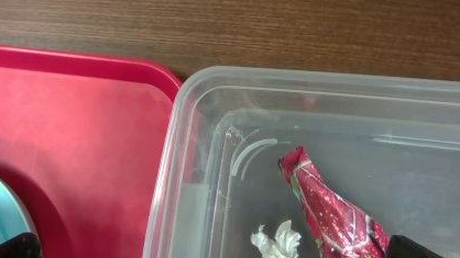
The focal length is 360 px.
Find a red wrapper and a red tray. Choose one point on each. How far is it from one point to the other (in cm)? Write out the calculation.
Red wrapper: pixel (351, 237), depth: about 21.3 cm
Red tray: pixel (53, 115), depth: about 27.2 cm
Difference across the image: about 21.8 cm
Depth difference = 27.2 - 21.3 = 5.9 cm
Total distance = sqrt(difference across the image^2 + depth difference^2) = sqrt(21.8^2 + 5.9^2) = 22.6 cm
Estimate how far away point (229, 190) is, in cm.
24.3
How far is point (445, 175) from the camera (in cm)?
22.7
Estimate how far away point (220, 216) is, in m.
0.241
